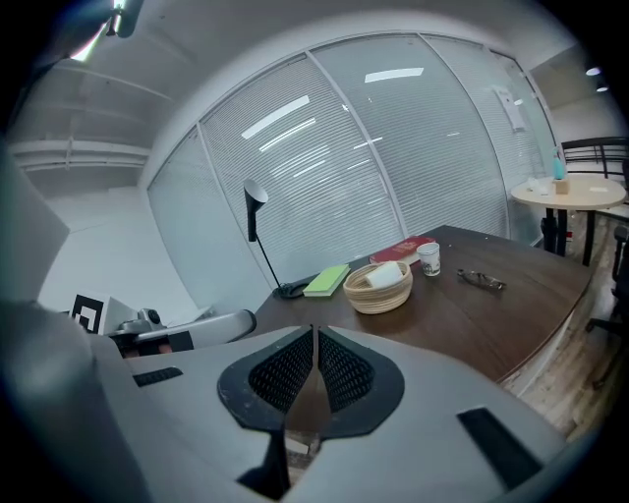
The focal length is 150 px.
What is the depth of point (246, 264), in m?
1.132
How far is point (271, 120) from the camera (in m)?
0.807
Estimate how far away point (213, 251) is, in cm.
115.4
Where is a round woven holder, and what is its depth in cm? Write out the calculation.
Location: (368, 299)
Edges: (345, 292), (411, 285)
Size in pixels = √((411 - 345)² + (292 - 285)²) = 66 px
Physical size ≈ 18.2 cm
Distance from the camera = focal length × physical size / size in pixels = 150 × 18.2 / 66 = 41.4 cm
